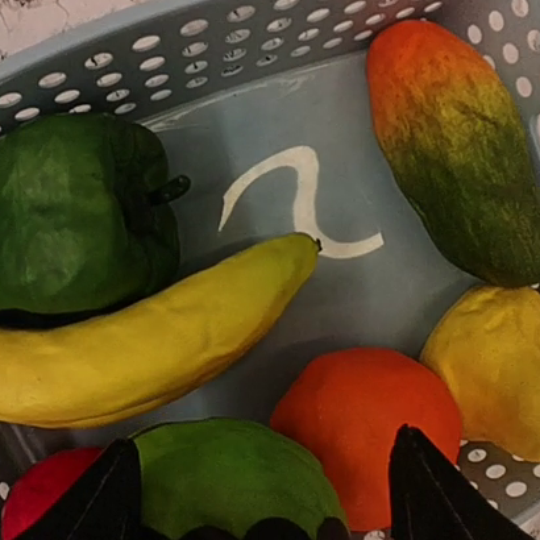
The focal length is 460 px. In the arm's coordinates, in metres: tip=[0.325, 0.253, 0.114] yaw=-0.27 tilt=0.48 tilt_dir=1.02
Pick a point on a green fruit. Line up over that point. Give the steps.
Green fruit: at (54, 224)
Spot straight below the gripper: (256, 445)
Offset right in the image ≈ -0.054 m
Offset up in the image ≈ 0.054 m
Image right, in the arm's axes = (cos(yaw), sin(yaw)) = (cos(-0.27), sin(-0.27)) = (0.964, -0.267)
Image up, in the arm's axes = (-sin(yaw), cos(yaw)) = (0.267, 0.964)
Move = offset right * image right + offset up * image up = -0.054 * (0.964, -0.267) + 0.054 * (0.267, 0.964) = (-0.038, 0.066) m
Goal = tip + move = (0.325, 0.253) + (-0.038, 0.066) = (0.287, 0.319) m
Distance to move = sqrt((-0.038)^2 + 0.066^2) = 0.076 m
Lined up to begin with (within 0.02 m)? 0.076 >= 0.02, so no
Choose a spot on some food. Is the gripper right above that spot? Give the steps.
Food: at (447, 123)
Spot straight below the gripper: (256, 445)
Offset right in the image ≈ 0.076 m
Offset up in the image ≈ 0.090 m
Image right, in the arm's axes = (cos(yaw), sin(yaw)) = (cos(-0.27), sin(-0.27)) = (0.964, -0.267)
Image up, in the arm's axes = (-sin(yaw), cos(yaw)) = (0.267, 0.964)
Move = offset right * image right + offset up * image up = 0.076 * (0.964, -0.267) + 0.090 * (0.267, 0.964) = (0.097, 0.066) m
Goal = tip + move = (0.325, 0.253) + (0.097, 0.066) = (0.422, 0.319) m
Distance to move = sqrt(0.097^2 + 0.066^2) = 0.117 m
Lined up (within 0.02 m)? 0.117 >= 0.02, so no
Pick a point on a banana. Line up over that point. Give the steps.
Banana: at (104, 369)
Spot straight below the gripper: (256, 445)
Offset right in the image ≈ -0.042 m
Offset up in the image ≈ 0.011 m
Image right, in the arm's axes = (cos(yaw), sin(yaw)) = (cos(-0.27), sin(-0.27)) = (0.964, -0.267)
Image up, in the arm's axes = (-sin(yaw), cos(yaw)) = (0.267, 0.964)
Move = offset right * image right + offset up * image up = -0.042 * (0.964, -0.267) + 0.011 * (0.267, 0.964) = (-0.038, 0.022) m
Goal = tip + move = (0.325, 0.253) + (-0.038, 0.022) = (0.287, 0.275) m
Distance to move = sqrt((-0.038)^2 + 0.022^2) = 0.044 m
Lined up to begin with (within 0.02 m)? 0.044 >= 0.02, so no
